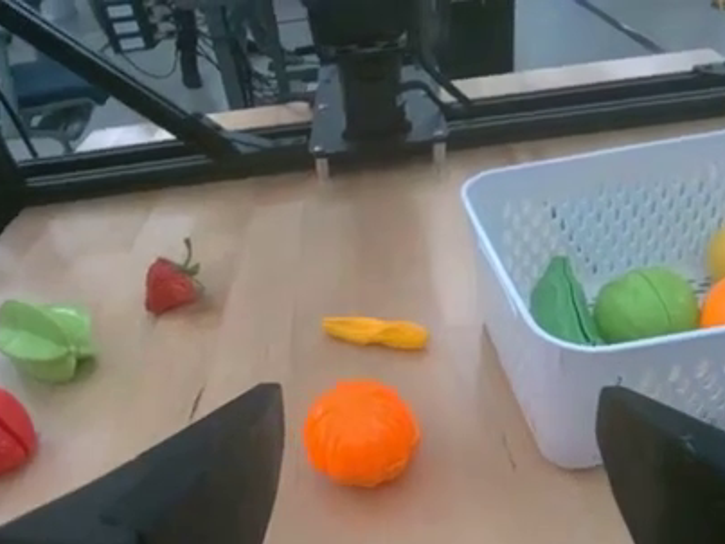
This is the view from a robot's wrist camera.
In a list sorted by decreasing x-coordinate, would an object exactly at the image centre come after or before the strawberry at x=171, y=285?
Before.
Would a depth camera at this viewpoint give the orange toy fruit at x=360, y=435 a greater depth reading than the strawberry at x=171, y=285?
No.
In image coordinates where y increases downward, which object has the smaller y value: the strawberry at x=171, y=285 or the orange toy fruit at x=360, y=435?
The strawberry.
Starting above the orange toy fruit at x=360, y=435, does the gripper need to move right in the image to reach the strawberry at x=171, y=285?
No.
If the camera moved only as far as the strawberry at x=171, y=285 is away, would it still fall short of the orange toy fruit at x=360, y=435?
No.
